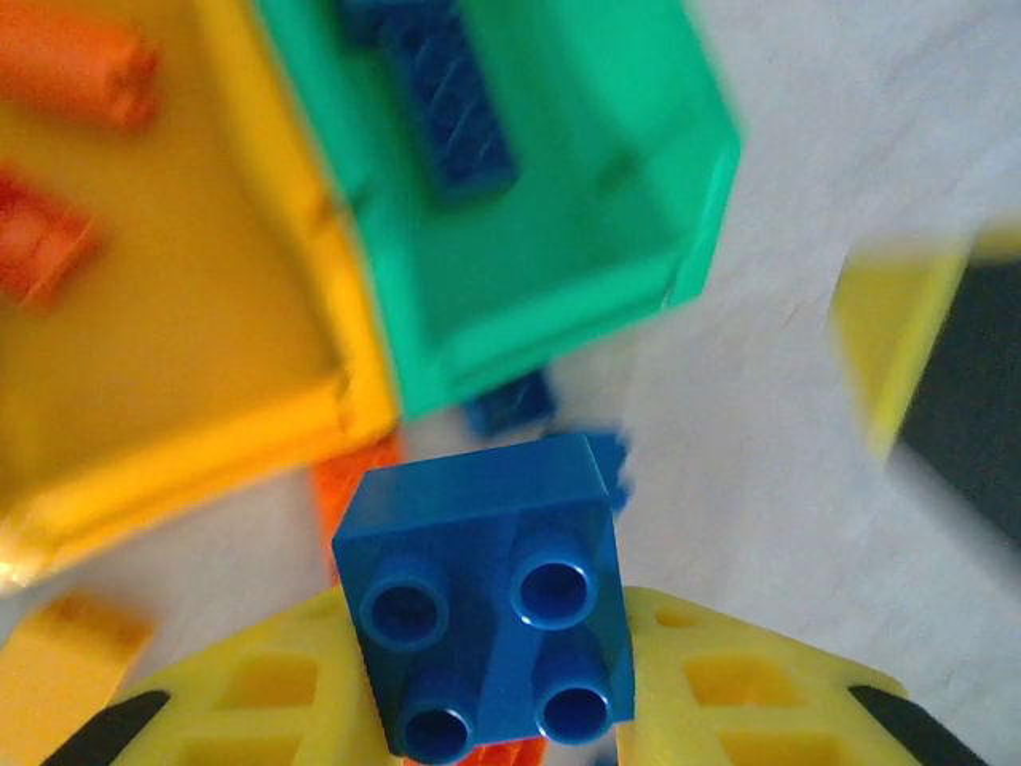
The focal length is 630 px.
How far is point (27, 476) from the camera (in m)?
0.192
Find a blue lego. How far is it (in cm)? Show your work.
Pixel: (476, 557)
Endpoints: (358, 629), (620, 580)
Size in pixels = sqrt((620 - 358)^2 + (629 - 580)^2) = 267 px
Real size ≈ 3.0 cm
Distance = focal length * real size / size in pixels = 630 * 3.0 / 267 = 7.1 cm
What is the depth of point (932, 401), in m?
0.097
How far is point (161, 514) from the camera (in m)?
0.180
